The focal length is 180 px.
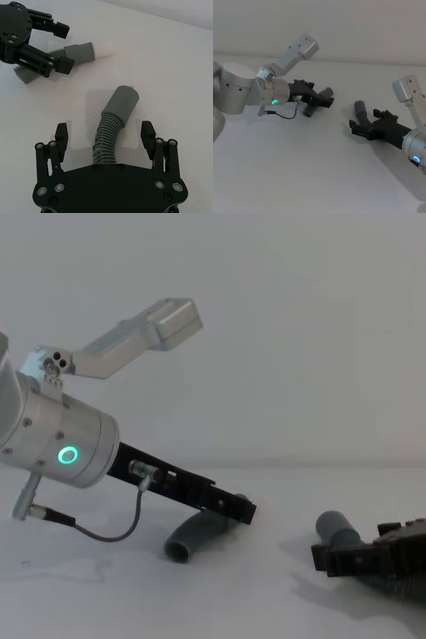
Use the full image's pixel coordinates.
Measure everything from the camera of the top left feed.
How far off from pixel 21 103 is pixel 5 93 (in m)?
0.031

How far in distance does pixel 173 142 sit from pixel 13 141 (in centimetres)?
16.7

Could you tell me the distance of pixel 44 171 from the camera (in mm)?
127

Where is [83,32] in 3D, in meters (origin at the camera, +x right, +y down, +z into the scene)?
(-0.038, -0.122, 0.283)

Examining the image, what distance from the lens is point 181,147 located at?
18.3cm

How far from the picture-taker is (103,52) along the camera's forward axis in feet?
0.822

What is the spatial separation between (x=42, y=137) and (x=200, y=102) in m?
0.187

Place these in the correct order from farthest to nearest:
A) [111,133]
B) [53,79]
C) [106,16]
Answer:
[106,16] > [53,79] > [111,133]

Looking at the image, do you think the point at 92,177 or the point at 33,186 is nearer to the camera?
the point at 92,177

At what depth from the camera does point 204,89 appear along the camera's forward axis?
0.714 feet

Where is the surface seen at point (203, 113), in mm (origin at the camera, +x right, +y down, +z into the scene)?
(109, 7, 202)

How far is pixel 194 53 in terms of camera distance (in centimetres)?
24.9

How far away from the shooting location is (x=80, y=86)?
0.744 feet

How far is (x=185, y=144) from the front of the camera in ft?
0.606

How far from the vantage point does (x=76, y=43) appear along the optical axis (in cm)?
27.1

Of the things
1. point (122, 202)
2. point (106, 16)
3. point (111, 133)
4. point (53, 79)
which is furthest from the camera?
point (106, 16)

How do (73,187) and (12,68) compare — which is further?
(12,68)

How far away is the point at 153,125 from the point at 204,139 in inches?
2.08

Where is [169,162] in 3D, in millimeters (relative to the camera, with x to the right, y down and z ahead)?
(49, 44, 138)

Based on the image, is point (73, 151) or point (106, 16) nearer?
point (73, 151)

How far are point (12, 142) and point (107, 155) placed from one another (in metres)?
0.112

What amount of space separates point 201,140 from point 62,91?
0.557 ft

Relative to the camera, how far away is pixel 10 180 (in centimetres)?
17.0
